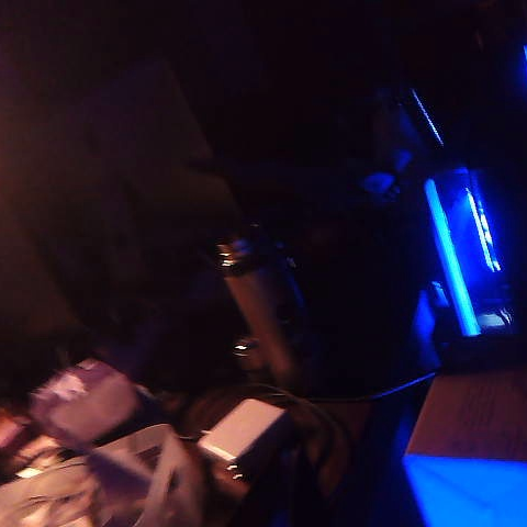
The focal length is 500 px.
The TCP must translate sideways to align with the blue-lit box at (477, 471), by 12 cm to the right.
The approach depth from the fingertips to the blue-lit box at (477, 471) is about 19 cm.
